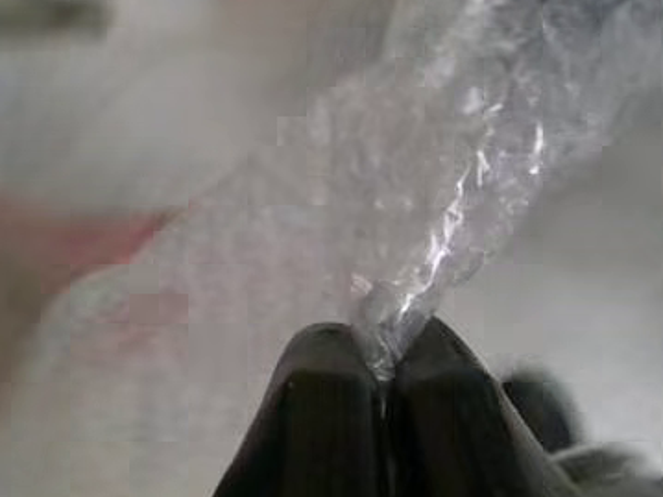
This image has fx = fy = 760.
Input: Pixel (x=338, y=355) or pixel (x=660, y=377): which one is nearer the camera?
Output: pixel (x=338, y=355)
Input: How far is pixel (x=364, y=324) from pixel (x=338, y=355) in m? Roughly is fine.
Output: 0.01
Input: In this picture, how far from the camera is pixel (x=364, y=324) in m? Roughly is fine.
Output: 0.09
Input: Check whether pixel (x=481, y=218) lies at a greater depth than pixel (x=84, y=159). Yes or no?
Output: no
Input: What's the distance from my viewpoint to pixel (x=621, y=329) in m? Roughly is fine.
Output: 0.64
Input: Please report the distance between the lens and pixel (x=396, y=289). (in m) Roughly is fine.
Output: 0.09
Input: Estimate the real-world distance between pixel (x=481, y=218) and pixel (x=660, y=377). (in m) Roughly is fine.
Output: 0.59
